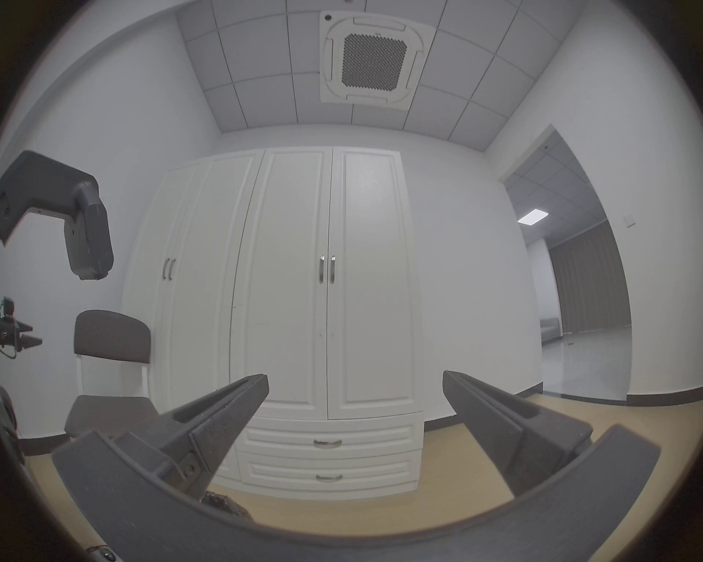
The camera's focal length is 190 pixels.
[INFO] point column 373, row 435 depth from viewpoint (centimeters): 62.5
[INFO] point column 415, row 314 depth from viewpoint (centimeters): 76.0
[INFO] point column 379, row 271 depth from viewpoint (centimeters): 79.0
